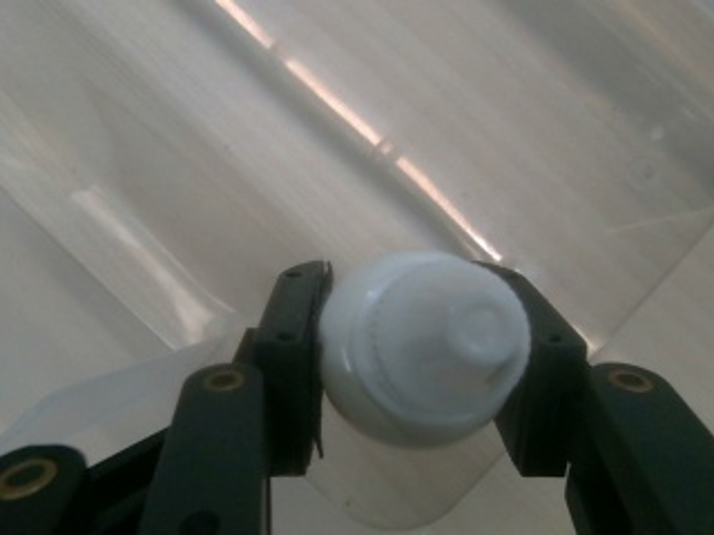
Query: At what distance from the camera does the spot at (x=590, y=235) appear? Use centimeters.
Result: Around 16.1 centimeters
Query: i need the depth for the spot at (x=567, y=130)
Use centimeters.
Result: Around 16.2 centimeters
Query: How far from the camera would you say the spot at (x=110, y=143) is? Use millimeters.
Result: Around 161 millimeters
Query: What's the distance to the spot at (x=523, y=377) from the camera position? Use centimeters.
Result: Around 7.5 centimeters
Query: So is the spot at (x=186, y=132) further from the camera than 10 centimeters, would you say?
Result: Yes
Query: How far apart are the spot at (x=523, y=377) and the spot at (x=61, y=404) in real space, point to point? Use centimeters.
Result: Around 15.4 centimeters
